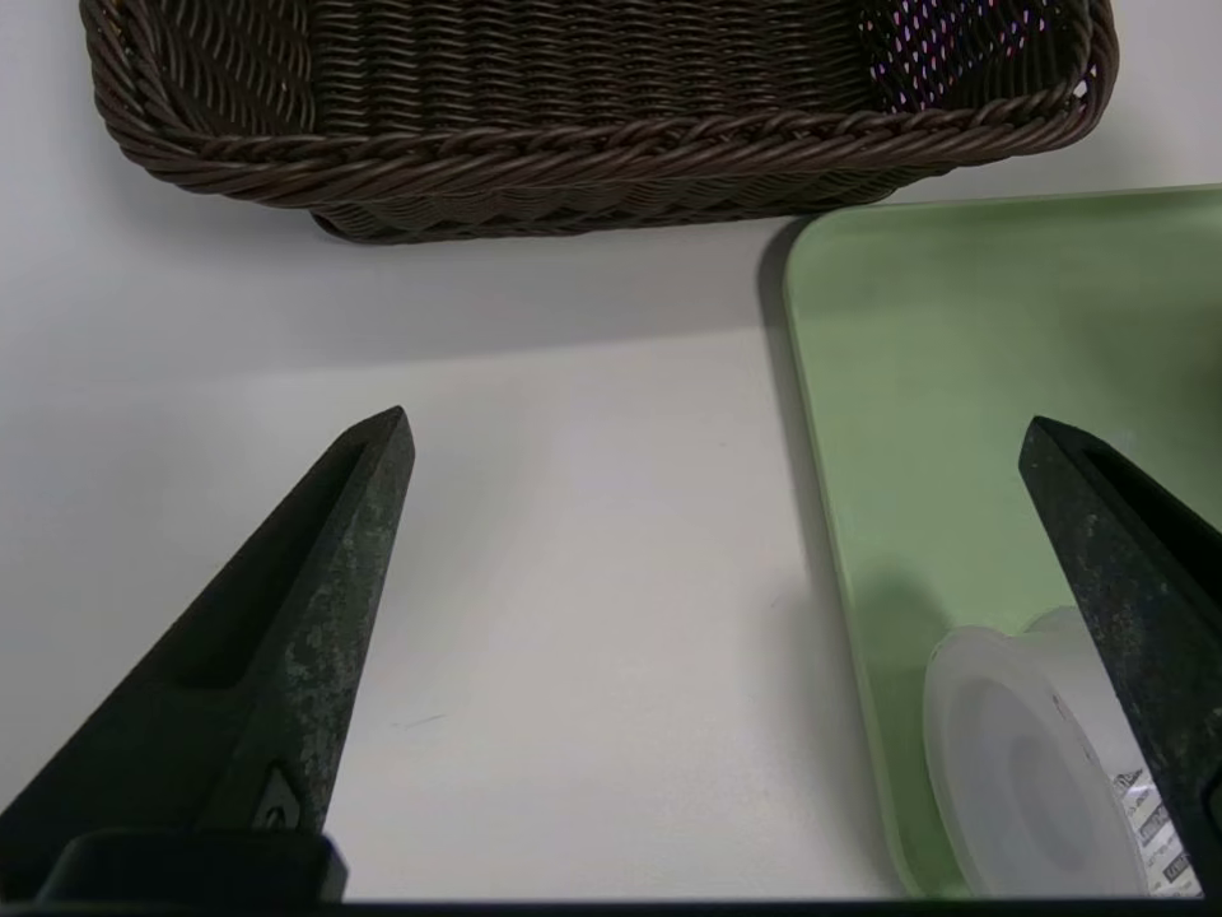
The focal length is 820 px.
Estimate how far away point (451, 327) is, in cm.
31.2
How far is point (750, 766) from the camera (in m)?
0.280
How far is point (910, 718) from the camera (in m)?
0.289
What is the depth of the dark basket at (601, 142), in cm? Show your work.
Real span ≈ 28.5 cm
Edges: (105, 122), (1097, 122)
Apparent span = 1097 − 105 = 992 px
Depth = focal length × real span ÷ apparent span = 820 × 28.5 ÷ 992 = 23.6 cm
